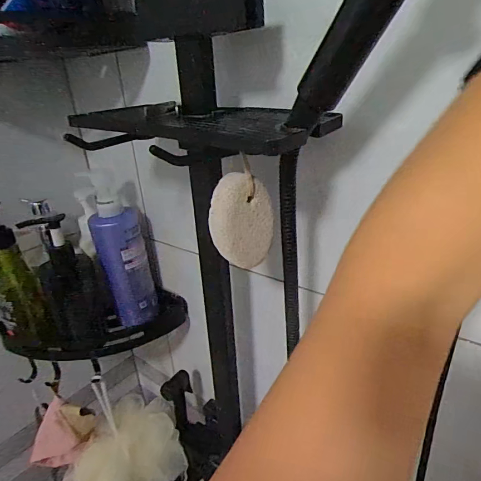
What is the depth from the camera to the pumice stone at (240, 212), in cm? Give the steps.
Opposite edges: (243, 154), (243, 269)
Real size parallel to the image plane ~ 9.9 cm
Apparent size = 269 - 154 = 115 px
Focal length ~ 370 px
Depth = focal length * real size / apparent size = 370 * 9.9 / 115 = 31.9 cm
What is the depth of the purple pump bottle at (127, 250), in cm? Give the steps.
Opposite edges: (101, 171), (137, 326)
Real size parallel to the image plane ~ 24.1 cm
Apparent size = sqrt((137 - 101)**2 + (326 - 171)**2) = 159 px
Depth = focal length * real size / apparent size = 370 * 24.1 / 159 = 56.1 cm
